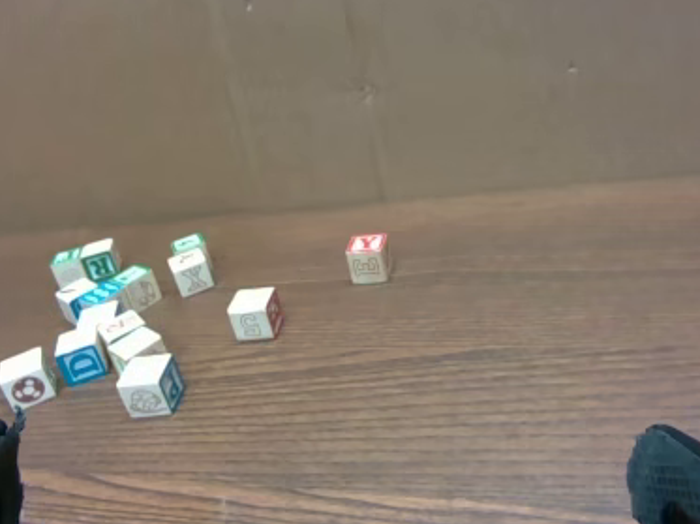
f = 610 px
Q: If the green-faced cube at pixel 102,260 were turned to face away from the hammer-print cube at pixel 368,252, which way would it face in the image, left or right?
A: left
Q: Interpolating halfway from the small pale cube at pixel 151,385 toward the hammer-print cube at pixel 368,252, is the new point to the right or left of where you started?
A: right
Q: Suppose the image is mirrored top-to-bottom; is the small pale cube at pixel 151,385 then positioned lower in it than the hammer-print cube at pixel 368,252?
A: no
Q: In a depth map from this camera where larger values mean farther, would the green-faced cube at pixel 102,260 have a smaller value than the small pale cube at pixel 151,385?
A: no
